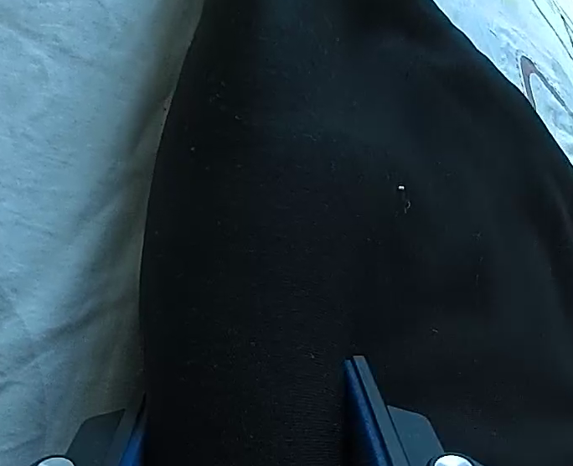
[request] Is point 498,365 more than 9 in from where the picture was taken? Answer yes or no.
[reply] No.
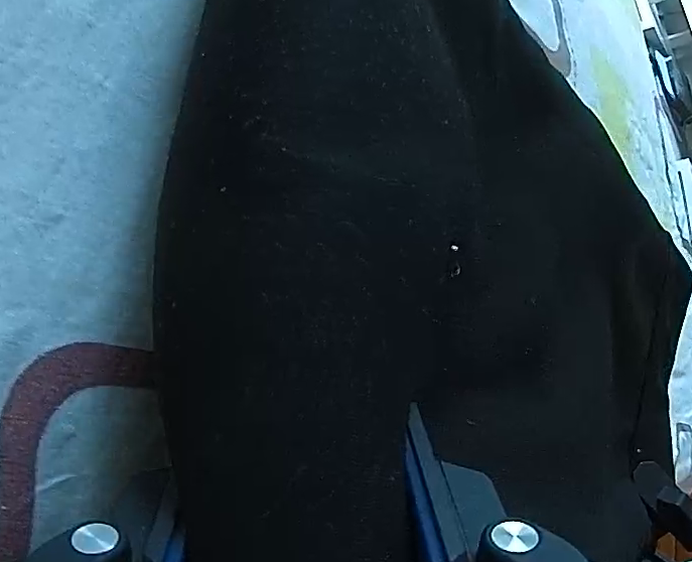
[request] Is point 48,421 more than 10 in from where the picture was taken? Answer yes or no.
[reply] No.
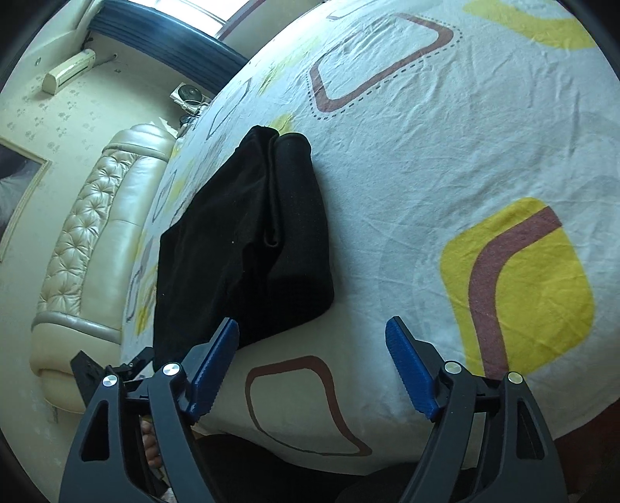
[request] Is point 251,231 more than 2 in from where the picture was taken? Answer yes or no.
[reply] Yes.
